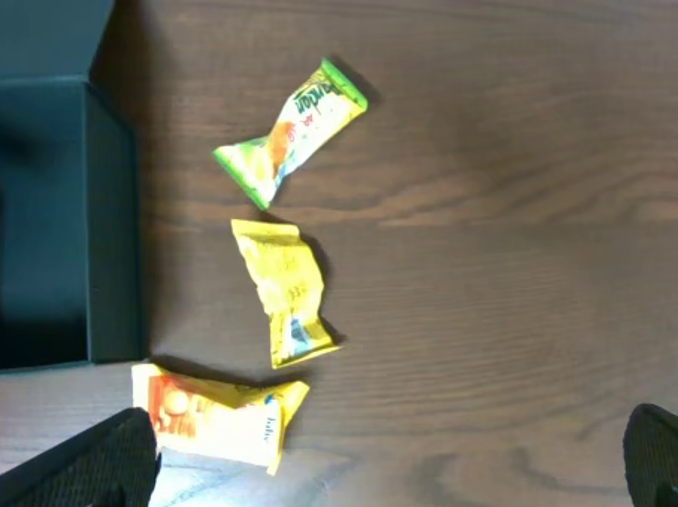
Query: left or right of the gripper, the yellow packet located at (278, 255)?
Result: Left.
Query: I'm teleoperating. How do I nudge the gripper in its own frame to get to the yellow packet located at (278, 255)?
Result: Left 3.0 inches, down 2.7 inches, forward 9.8 inches.
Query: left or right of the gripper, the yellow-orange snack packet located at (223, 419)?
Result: Left.
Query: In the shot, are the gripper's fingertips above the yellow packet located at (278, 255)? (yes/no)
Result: No.
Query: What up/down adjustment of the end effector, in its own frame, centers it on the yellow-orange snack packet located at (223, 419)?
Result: Down 6.2 inches.
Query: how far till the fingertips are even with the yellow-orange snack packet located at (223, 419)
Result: Roughly 7.1 inches.
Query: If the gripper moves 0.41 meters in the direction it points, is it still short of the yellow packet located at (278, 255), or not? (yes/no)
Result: No.
